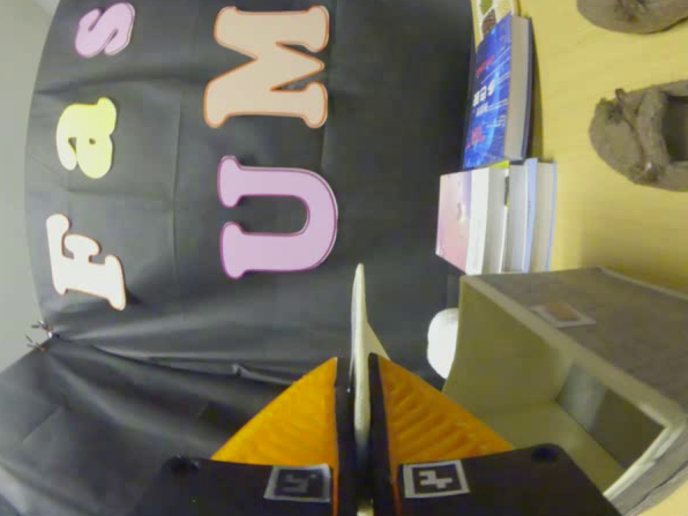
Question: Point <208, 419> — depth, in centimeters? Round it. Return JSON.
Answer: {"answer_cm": 83}

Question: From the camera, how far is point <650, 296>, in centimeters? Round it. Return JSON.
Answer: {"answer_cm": 23}

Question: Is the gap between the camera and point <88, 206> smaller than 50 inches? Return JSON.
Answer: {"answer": true}

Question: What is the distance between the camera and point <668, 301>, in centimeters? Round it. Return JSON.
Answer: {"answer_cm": 21}

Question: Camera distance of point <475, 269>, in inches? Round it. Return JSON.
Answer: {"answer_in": 20}

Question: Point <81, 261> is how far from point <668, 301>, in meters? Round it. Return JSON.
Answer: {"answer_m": 1.24}

